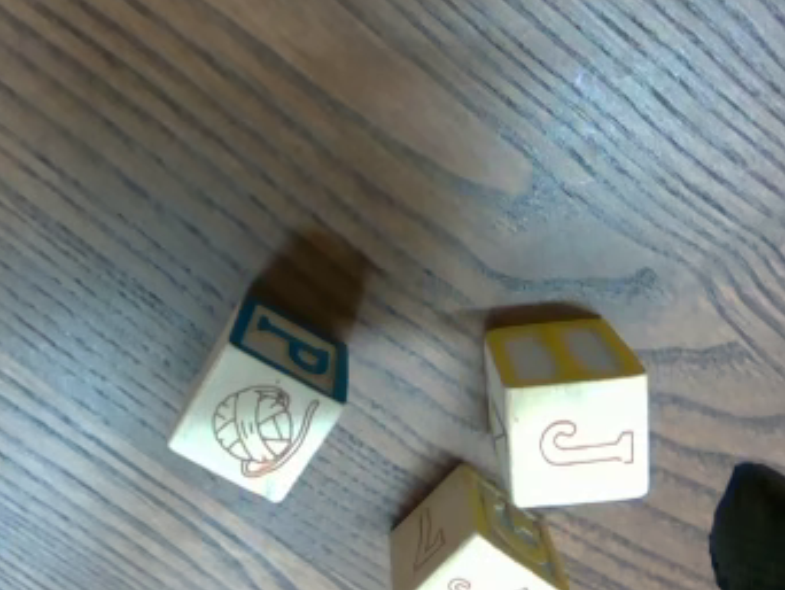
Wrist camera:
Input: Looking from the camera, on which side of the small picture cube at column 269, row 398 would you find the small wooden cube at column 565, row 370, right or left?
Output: right
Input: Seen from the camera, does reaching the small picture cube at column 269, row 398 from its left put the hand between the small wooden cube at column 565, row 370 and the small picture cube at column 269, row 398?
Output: no
